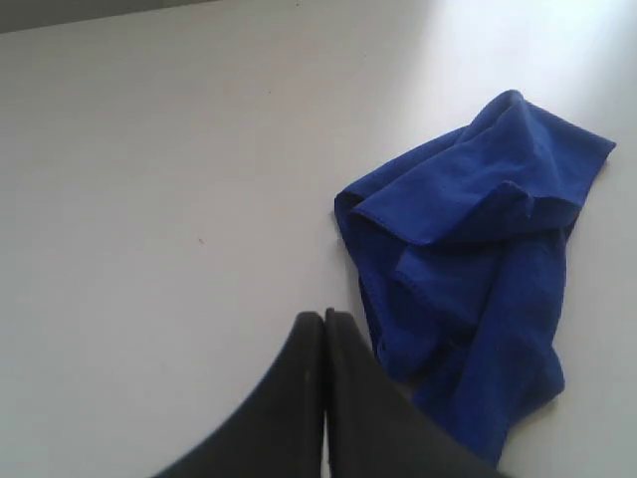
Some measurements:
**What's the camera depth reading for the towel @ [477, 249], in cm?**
33.6 centimeters

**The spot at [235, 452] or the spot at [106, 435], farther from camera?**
the spot at [106, 435]

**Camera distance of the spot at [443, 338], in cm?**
28.9 centimeters

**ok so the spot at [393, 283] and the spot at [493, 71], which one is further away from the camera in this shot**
the spot at [493, 71]

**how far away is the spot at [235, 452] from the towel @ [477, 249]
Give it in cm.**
29.8 centimeters

